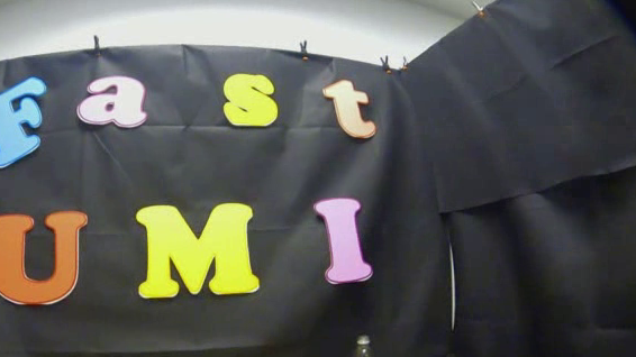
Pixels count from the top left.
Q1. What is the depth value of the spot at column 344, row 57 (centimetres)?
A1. 147.1

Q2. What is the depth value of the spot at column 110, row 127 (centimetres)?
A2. 92.4

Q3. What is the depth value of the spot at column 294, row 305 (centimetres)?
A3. 91.0

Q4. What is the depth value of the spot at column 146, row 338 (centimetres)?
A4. 71.5

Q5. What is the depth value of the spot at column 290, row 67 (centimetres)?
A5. 131.1

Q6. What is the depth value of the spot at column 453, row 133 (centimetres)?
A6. 130.4

